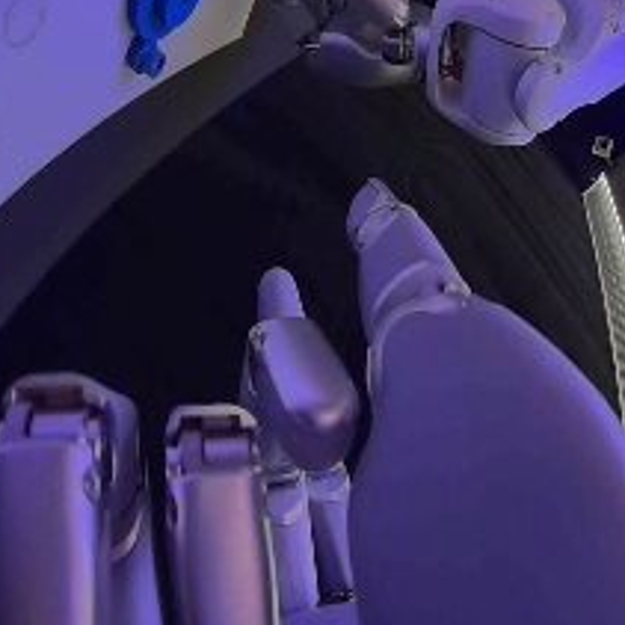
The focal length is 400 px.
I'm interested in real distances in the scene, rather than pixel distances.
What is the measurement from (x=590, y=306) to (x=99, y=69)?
2.026 meters

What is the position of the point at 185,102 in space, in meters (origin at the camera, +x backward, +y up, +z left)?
(-0.379, 0.169, 0.130)

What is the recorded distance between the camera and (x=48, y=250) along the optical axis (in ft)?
0.943

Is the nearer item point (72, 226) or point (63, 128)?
point (63, 128)

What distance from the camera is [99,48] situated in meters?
0.208

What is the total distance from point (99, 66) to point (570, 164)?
3051 millimetres

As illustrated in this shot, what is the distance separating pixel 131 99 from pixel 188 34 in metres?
0.063

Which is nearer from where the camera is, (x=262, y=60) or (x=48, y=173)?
(x=48, y=173)

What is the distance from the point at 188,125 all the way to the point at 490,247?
1073mm

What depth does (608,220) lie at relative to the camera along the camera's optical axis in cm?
205.4

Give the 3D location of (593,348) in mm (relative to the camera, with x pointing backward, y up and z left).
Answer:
(-1439, -100, -1204)

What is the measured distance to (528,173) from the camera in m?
1.809

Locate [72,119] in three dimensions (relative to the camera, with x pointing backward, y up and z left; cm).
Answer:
(-22.5, 9.9, 15.3)

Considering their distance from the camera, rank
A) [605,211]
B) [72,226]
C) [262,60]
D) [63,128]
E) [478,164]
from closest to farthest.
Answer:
[63,128] < [72,226] < [262,60] < [478,164] < [605,211]

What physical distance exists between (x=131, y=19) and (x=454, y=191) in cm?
117.5

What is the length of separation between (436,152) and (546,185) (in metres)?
1.092

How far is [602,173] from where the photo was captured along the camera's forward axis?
92.73 inches

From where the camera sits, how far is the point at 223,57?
1.287ft

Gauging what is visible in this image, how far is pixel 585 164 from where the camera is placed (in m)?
2.386

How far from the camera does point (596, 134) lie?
7.409 feet

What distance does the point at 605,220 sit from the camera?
207.6cm

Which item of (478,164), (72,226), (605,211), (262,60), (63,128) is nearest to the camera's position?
(63,128)
